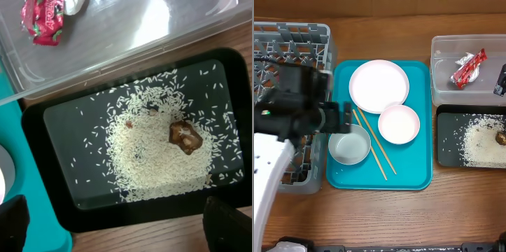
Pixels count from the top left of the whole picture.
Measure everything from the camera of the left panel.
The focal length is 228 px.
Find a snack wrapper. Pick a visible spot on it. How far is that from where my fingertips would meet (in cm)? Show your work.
Where the fingertips would meet: at (114, 208), depth ≈ 9.5 cm
Snack wrapper: at (41, 19), depth ≈ 24.4 cm
Ahead = object depth - fingertip depth = 24.4 - 9.5 = 14.9 cm
Right of the fingertips ≈ -7.9 cm
Down from the fingertips ≈ -14.9 cm
Straight-line distance = √(ahead² + right² + down²) = √(14.9² + (-7.9)² + (-14.9)²) = 22.5 cm
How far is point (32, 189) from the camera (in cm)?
35.7
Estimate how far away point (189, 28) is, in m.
0.266
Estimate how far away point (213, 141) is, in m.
0.293
